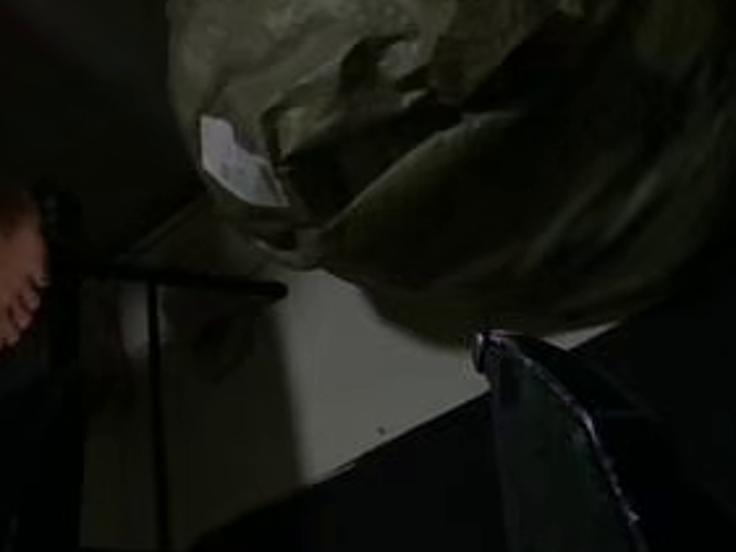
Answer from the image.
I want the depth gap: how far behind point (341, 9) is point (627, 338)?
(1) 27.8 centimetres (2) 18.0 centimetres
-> 2
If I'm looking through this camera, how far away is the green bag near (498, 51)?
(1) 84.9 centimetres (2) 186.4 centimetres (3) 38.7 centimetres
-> 1
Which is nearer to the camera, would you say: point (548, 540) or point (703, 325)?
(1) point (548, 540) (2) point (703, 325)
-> 1
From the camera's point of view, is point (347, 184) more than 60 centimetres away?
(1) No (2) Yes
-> 2
